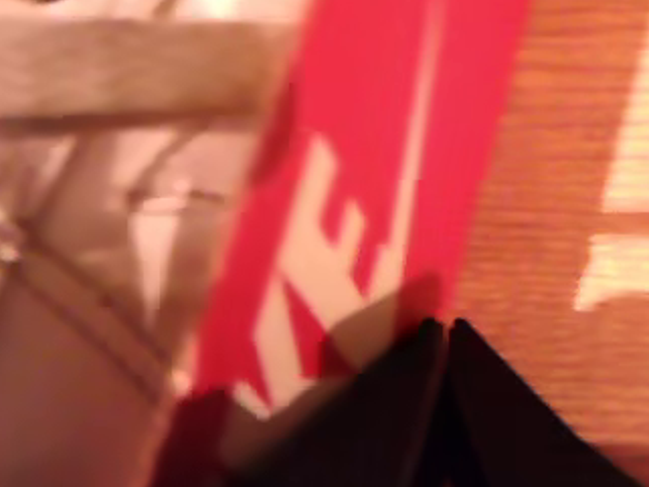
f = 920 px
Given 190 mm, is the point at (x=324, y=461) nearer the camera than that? Yes
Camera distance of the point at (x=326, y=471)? 9.1 cm
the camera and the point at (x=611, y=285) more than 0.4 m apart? No
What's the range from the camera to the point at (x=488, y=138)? 15.7 cm
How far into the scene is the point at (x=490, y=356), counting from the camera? 11.6 cm
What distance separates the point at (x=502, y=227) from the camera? 15.6 cm
